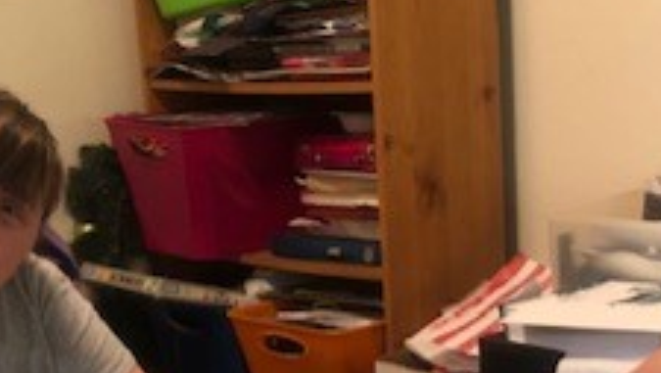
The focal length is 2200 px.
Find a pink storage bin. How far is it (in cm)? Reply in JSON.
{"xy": [210, 177], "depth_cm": 298.6}
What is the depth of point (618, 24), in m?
2.69
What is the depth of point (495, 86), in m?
2.85
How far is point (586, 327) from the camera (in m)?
2.30
